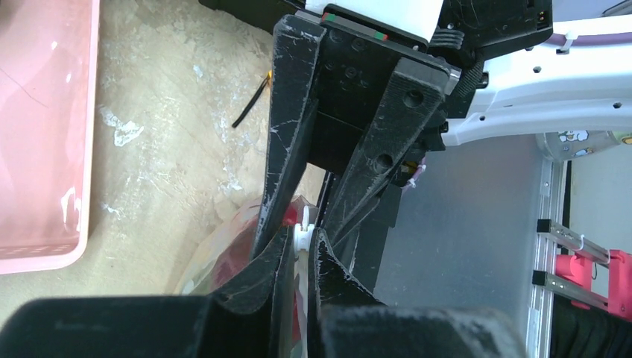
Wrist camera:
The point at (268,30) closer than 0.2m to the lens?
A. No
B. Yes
A.
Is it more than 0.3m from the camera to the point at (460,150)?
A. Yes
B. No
A.
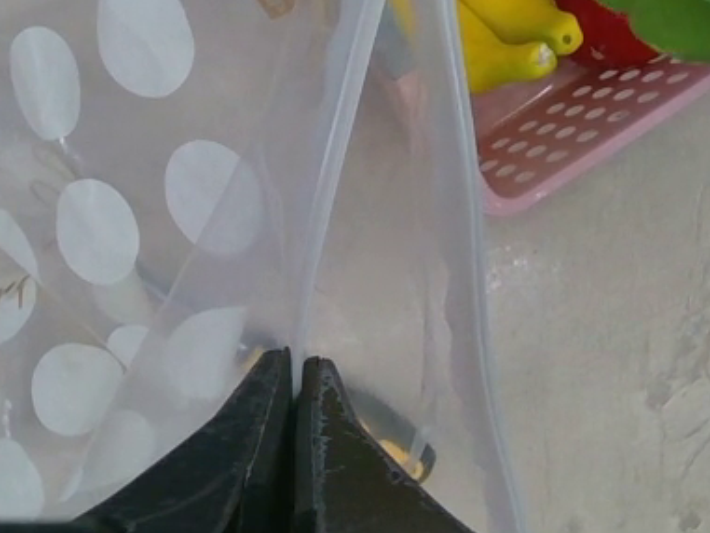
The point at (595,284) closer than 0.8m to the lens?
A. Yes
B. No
A.
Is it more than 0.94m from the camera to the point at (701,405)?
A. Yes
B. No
B.
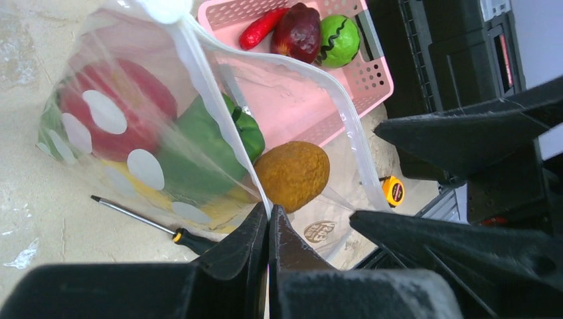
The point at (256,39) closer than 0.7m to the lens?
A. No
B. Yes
B.
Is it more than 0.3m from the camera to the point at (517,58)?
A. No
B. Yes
B.
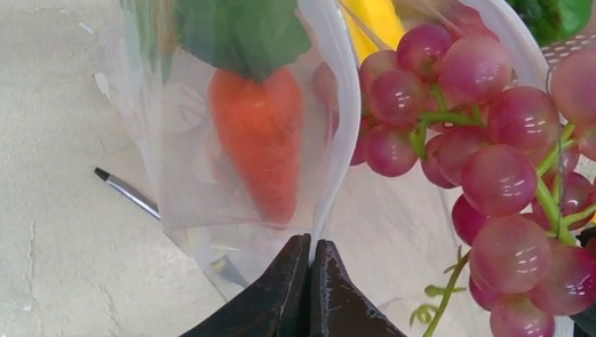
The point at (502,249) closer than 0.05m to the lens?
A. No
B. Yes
A.
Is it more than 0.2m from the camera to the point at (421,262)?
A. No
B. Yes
B.
